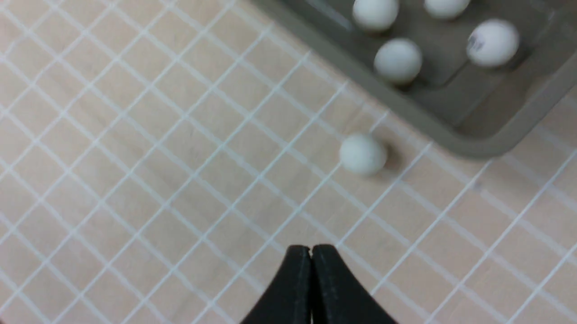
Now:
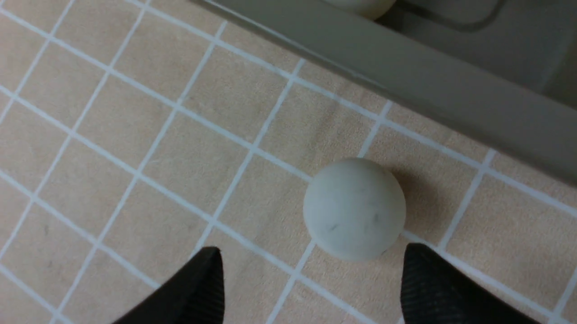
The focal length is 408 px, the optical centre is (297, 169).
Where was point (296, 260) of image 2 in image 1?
[327, 173]
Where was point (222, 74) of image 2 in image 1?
[307, 70]
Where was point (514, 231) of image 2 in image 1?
[432, 179]
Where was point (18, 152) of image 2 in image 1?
[179, 84]
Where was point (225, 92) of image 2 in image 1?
[306, 80]
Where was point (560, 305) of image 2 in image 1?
[444, 214]
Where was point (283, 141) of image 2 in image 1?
[332, 113]
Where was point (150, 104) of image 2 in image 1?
[263, 76]
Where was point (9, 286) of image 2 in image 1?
[164, 157]
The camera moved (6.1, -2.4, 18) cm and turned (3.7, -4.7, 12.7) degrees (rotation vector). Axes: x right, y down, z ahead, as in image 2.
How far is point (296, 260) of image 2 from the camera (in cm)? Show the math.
Match in image 1: (327, 173)
Lens distortion: small
With the camera's turn undone = (327, 173) rotated by (-3.7, 4.7, -12.7) degrees = (364, 189)
Shift in y = 189 - 260 = -71 px
Pixels from centre = 189 - 169 = 20 px
Depth = (focal length * move down - pixels from centre * move ahead) / shift = (408 * (-2.4) - 20 * 18) / (-71) = (-979.2 - 360) / (-71) = -1339.2 / (-71) = 18.9 cm
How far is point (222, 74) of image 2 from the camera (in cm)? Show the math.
Match in image 1: (307, 70)
Lens distortion: small
With the camera's turn undone = (307, 70) rotated by (-3.7, 4.7, -12.7) degrees = (321, 94)
Shift in x = 321 - 222 = 99 px
Pixels from centre = 321 - 297 = 24 px
Depth = (focal length * move right - pixels from centre * move ahead) / shift = (408 * 6.1 - 24 * 18) / 99 = (2488.8 - 432) / 99 = 2056.8 / 99 = 20.8 cm
